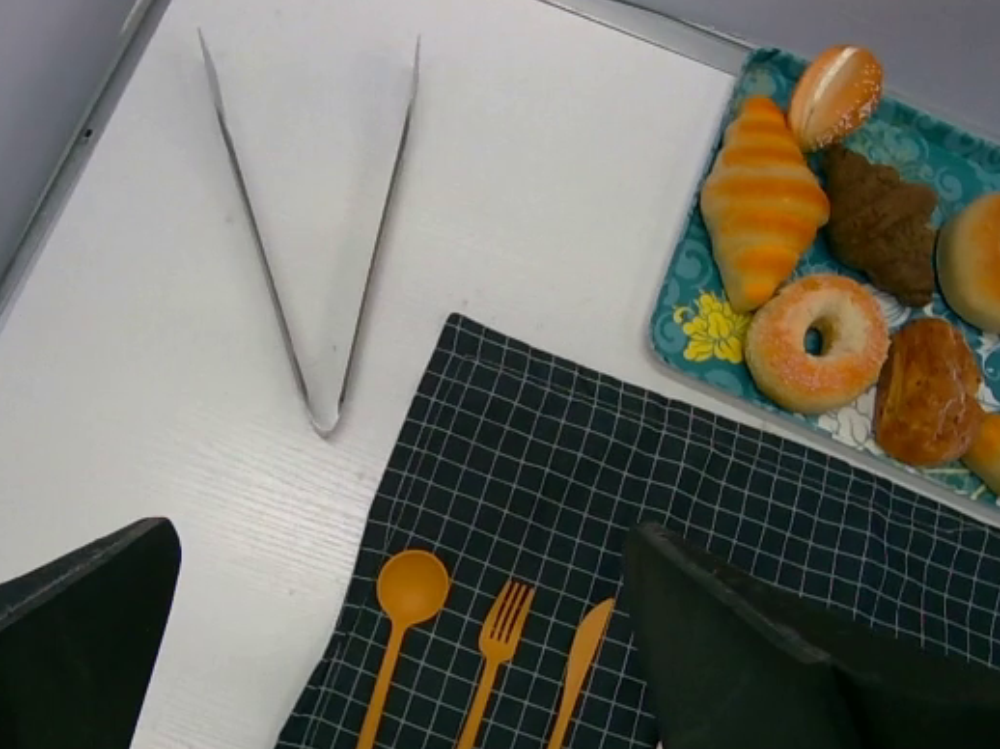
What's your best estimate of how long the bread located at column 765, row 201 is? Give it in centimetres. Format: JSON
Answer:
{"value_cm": 11.3}
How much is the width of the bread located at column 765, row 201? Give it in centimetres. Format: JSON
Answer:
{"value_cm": 7.1}
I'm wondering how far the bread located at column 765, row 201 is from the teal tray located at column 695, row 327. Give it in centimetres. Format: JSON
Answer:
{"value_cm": 8.8}
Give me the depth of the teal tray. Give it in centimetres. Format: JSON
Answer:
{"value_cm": 50.3}
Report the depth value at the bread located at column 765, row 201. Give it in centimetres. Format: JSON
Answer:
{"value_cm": 47.7}
